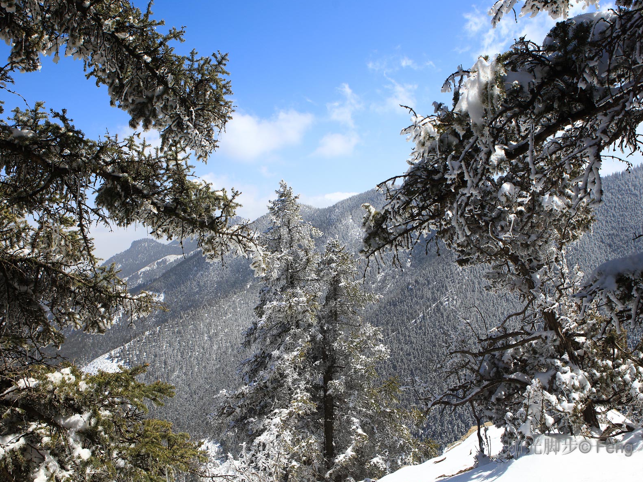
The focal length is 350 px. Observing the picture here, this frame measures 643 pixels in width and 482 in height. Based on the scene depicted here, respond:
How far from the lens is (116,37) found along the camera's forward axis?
4197 mm

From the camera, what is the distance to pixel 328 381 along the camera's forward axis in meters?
12.6

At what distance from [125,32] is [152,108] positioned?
880 millimetres

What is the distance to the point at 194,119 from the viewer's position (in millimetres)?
4969

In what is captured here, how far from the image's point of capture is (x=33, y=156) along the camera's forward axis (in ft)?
12.7

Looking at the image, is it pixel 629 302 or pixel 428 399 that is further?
pixel 428 399

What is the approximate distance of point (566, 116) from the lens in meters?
2.73

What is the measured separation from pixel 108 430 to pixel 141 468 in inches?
20.0

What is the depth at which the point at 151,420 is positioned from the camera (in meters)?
4.02

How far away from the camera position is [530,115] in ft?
9.41

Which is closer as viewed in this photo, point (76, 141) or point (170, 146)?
point (76, 141)

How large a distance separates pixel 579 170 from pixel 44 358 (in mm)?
7366

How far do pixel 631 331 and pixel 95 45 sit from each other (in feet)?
19.1

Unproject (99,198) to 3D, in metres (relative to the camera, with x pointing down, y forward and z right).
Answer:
(-0.52, 4.38, -2.72)

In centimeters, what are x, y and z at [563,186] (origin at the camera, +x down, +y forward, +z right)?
(-69, 444, 308)

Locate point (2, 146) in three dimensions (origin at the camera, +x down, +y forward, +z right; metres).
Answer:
(-0.98, 3.73, -3.31)

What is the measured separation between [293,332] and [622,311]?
987cm

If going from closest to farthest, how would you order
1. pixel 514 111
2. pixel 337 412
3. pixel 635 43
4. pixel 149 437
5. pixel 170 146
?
pixel 635 43
pixel 514 111
pixel 149 437
pixel 170 146
pixel 337 412

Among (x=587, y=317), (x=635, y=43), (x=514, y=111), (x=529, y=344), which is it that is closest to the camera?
(x=635, y=43)

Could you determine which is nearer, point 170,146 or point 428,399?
point 170,146

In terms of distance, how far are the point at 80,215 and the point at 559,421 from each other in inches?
311

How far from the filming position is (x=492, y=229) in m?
4.38

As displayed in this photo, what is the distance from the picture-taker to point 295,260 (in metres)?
12.8
